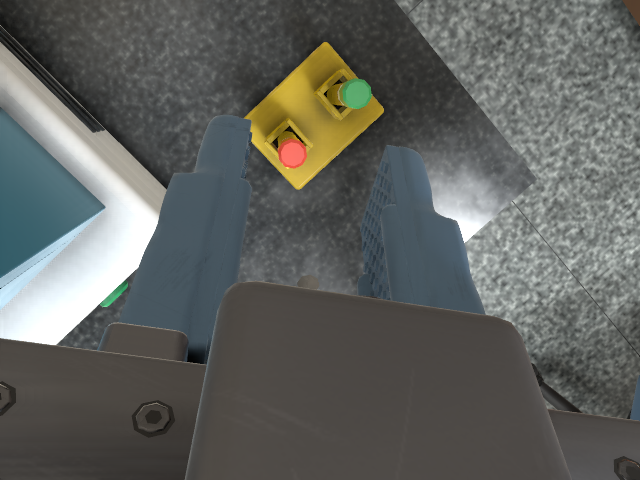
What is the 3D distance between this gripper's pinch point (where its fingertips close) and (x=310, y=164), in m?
0.23

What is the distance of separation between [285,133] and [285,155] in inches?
2.91

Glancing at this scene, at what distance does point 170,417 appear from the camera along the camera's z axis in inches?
2.63

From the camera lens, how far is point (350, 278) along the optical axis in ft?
1.35

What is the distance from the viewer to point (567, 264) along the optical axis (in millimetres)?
1358

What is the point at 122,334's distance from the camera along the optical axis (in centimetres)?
8.5

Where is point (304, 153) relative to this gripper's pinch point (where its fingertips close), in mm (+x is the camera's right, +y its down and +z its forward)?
(-5, -26, 132)

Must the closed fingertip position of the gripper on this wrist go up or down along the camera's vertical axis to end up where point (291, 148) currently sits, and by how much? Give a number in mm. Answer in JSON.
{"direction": "up", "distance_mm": 28}

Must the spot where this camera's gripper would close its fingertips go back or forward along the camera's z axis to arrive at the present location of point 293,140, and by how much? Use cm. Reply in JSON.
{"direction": "forward", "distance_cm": 13.1}

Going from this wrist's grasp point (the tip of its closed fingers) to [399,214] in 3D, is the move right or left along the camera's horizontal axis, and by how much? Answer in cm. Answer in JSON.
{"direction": "right", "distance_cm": 2.0}

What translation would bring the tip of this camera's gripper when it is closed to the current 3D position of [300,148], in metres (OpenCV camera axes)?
(-0.007, -0.028, 0.131)

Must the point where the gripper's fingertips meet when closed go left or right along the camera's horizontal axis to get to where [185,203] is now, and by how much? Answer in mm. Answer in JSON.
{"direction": "left", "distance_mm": 24}

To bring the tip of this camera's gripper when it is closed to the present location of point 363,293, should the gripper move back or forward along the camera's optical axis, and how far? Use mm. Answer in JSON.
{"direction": "back", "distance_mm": 18}

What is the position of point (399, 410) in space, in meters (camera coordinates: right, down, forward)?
(0.007, 0.014, 0.048)

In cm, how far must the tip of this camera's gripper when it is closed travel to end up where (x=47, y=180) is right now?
17.0

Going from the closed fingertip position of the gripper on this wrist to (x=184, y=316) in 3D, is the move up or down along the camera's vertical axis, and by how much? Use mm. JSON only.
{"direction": "down", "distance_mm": 30}

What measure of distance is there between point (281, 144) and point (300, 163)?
0.01 m

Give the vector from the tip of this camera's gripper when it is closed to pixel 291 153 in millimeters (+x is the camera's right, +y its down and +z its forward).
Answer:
(-12, -26, 131)

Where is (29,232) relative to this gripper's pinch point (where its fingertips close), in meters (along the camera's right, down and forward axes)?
(-0.110, 0.015, 0.065)
